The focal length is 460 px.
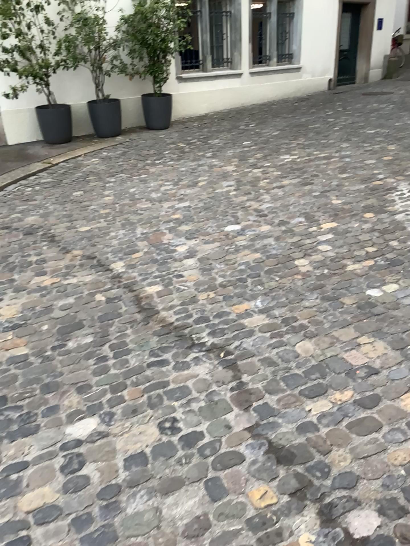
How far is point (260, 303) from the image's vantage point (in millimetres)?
2664

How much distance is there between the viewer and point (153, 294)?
286 centimetres

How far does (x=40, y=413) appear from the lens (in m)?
1.99

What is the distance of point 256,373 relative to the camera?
2.12 metres

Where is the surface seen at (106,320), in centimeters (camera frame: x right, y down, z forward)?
(-57, 31, 265)

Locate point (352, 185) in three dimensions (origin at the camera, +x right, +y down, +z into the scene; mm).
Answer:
(1472, -810, 4520)

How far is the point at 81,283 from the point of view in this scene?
3082 millimetres

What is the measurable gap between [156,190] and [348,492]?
3787 mm

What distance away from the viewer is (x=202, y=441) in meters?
1.78

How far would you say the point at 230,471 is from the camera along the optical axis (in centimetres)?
165

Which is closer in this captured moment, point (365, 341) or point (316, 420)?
point (316, 420)

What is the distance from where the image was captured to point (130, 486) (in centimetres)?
163

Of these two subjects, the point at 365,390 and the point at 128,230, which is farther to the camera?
the point at 128,230

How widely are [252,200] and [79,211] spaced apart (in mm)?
1673

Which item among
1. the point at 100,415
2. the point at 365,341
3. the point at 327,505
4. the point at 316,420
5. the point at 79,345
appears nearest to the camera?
the point at 327,505

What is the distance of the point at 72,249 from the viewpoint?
11.8 ft

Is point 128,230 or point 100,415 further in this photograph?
point 128,230

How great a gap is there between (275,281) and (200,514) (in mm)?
1612

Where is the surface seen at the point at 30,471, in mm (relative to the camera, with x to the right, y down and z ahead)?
(-654, 768, 1710)

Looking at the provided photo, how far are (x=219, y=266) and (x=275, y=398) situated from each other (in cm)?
130

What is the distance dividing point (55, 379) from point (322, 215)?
2.54 meters

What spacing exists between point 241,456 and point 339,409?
466mm

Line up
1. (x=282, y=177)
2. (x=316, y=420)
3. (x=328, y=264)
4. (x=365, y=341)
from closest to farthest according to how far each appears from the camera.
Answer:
(x=316, y=420) < (x=365, y=341) < (x=328, y=264) < (x=282, y=177)
